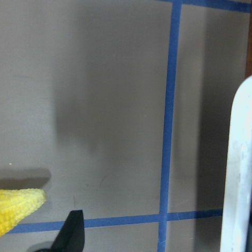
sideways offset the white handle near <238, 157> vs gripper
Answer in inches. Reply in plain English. Should be 1.9 in to the right.
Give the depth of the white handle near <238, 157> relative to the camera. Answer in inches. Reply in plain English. Depth: 5.7 in.
